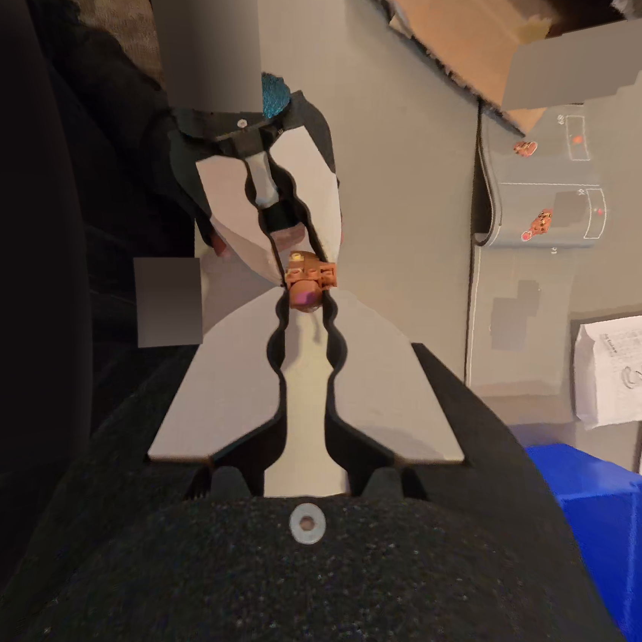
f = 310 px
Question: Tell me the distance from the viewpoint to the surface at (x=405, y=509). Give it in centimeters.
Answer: 5 cm

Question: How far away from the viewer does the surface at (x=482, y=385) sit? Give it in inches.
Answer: 15 in

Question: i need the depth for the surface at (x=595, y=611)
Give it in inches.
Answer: 2 in

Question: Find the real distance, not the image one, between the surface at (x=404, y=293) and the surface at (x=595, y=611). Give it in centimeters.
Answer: 33 cm

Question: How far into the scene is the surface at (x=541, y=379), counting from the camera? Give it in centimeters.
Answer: 39 cm

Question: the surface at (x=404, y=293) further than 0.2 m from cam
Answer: yes

